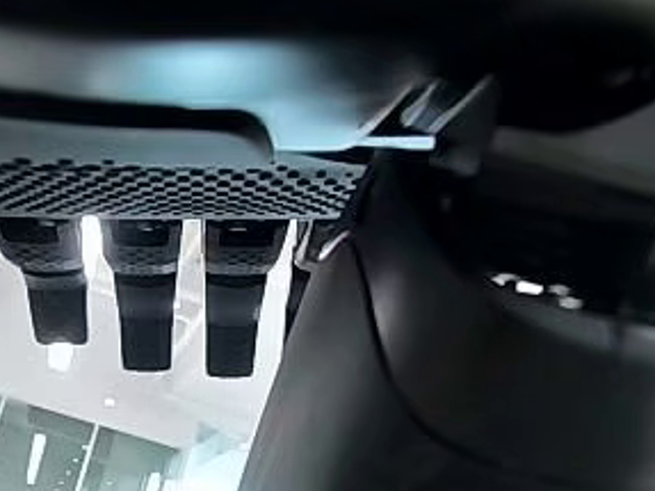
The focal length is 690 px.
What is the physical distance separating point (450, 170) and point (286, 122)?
16 mm

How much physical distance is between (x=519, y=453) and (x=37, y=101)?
0.184 feet

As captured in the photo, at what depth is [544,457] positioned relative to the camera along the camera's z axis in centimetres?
7.0

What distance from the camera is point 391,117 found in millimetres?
68

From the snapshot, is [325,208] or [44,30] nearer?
[44,30]

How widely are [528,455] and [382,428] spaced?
0.55 inches

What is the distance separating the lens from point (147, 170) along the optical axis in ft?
0.273

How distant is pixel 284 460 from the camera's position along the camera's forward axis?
3.04 inches

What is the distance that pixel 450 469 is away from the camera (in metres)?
0.072

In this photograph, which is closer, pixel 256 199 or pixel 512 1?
pixel 512 1

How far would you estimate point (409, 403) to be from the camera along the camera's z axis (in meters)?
0.070

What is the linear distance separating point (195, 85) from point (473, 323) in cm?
3.3

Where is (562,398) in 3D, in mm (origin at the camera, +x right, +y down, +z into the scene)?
(21, 14, 68)

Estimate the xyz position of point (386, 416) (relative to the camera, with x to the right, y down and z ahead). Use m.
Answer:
(0.006, 0.017, 0.071)

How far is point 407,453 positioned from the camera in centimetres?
7.1

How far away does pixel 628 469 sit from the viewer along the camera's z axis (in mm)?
71

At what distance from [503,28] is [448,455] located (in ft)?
0.130

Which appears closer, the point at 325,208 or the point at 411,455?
the point at 411,455

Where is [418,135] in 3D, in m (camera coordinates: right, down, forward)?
(0.008, -0.010, 0.070)

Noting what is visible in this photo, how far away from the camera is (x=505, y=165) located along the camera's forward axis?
0.067 metres

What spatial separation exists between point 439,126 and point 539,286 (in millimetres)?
17
